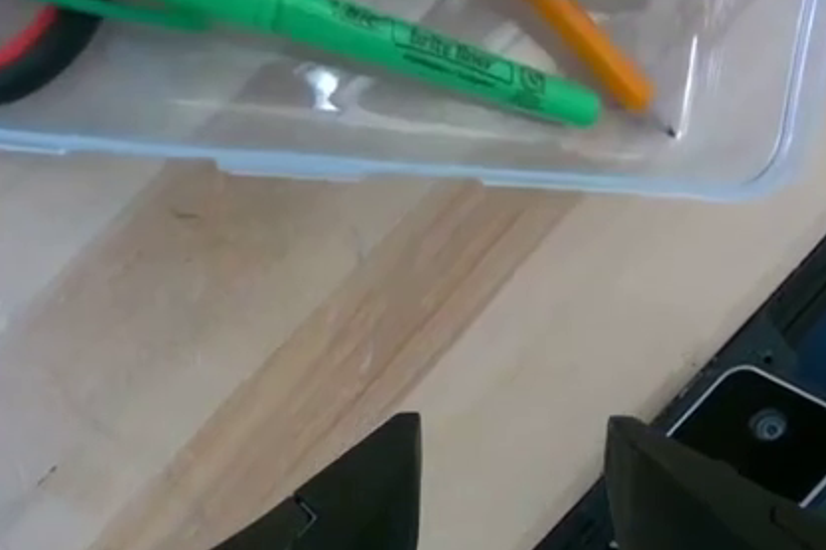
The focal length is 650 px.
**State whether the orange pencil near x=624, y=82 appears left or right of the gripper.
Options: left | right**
right

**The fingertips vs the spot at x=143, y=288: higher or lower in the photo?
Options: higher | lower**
lower

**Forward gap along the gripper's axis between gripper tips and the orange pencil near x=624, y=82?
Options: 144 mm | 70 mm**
70 mm

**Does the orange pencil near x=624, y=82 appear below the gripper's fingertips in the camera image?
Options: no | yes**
no

